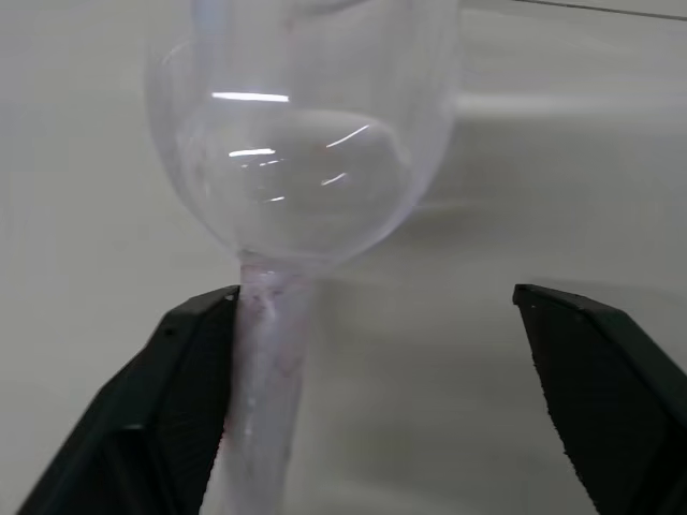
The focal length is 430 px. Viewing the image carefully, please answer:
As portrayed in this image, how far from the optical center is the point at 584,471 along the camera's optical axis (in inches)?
2.89

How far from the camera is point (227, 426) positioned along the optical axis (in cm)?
8.8

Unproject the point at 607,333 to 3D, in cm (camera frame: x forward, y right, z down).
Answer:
(7.0, 4.5, 1.2)

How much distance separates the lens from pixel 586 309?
0.08 metres

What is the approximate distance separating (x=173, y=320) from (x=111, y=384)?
15mm

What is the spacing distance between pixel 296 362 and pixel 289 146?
6.2 cm

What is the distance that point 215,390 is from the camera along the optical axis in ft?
0.25

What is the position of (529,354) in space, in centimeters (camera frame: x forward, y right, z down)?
(9.0, 4.1, 2.0)

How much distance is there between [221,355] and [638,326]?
7.3 centimetres

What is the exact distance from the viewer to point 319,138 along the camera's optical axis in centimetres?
12.0

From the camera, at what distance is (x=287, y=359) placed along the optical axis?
0.09 meters

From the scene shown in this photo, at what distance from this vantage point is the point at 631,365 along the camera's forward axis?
2.54 inches

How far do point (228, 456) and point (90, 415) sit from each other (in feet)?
0.13

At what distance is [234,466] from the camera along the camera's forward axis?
0.300 feet

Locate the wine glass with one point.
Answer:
(306, 161)
